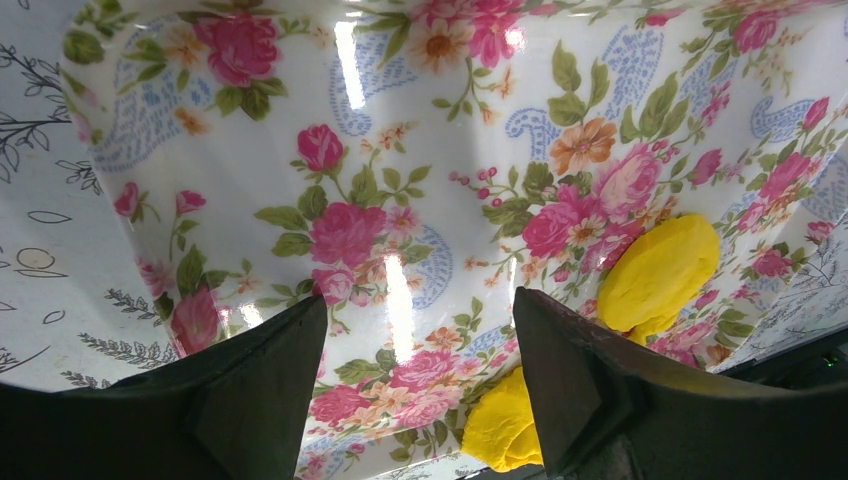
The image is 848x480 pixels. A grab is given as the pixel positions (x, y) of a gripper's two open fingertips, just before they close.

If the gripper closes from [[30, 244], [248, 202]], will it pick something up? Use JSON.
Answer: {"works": true}

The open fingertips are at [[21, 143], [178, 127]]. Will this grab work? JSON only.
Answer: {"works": false, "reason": "slips"}

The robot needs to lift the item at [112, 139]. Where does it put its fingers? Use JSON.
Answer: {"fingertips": [[79, 234], [210, 212]]}

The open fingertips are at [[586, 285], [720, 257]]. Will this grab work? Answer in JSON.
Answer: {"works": true}

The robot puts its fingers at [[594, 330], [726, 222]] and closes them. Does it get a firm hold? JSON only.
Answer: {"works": true}

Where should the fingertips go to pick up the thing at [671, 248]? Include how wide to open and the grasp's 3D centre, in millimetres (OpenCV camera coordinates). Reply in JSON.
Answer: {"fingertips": [[597, 333], [731, 213]], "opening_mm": 83, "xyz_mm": [115, 16, 208]}

